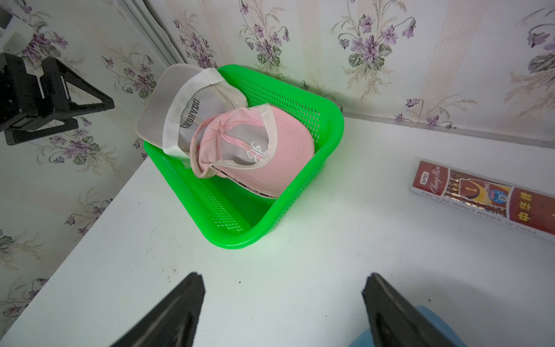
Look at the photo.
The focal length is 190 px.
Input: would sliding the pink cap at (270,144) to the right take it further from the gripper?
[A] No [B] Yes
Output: A
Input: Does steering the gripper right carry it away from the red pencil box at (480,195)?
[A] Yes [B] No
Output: B
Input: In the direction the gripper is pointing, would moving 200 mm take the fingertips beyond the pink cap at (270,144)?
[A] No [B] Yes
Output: A
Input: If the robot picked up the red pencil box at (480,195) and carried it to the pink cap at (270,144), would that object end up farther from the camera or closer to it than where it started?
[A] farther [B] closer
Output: A
